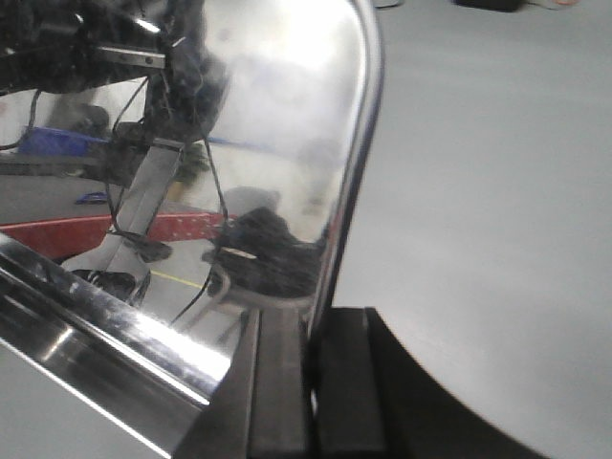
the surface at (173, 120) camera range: 7.0 in
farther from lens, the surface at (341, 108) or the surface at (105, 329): the surface at (105, 329)
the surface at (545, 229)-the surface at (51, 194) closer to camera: the surface at (51, 194)
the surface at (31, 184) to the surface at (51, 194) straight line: 0.6 in
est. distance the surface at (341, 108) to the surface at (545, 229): 41.0 in
